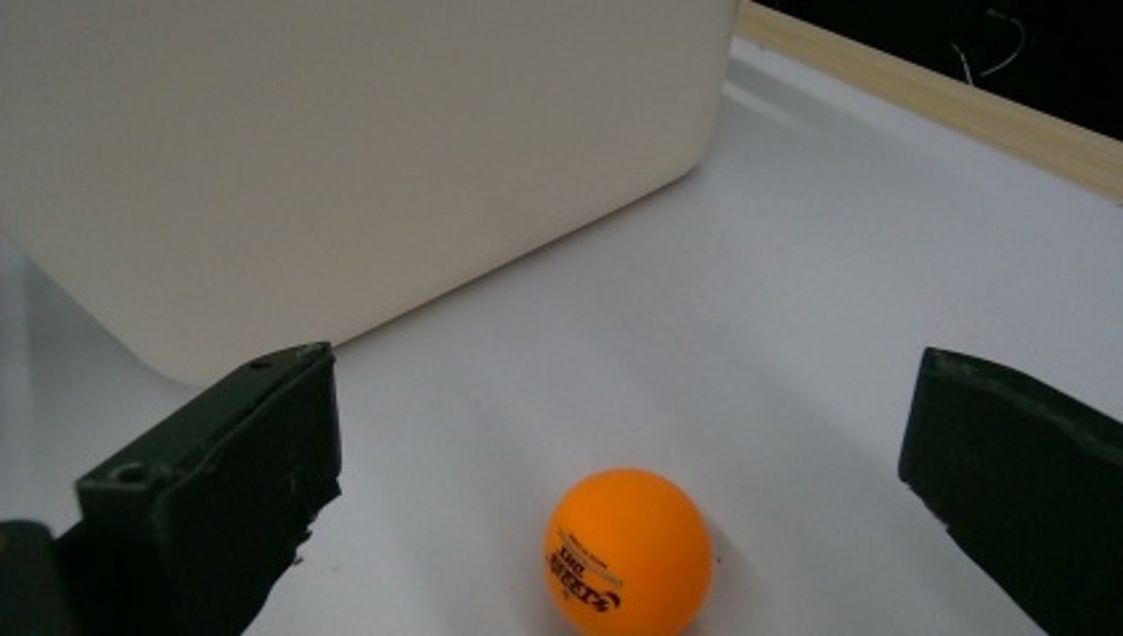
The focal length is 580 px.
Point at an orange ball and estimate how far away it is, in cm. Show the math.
Pixel: (629, 552)
Edge pixels: (546, 552), (711, 552)
Size in the image = 711 - 546 = 165 px
True size ≈ 3.7 cm
Depth = focal length * true size / size in the image = 580 * 3.7 / 165 = 13.0 cm
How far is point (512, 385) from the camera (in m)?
0.198
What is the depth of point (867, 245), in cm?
23.6
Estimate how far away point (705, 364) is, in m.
0.200
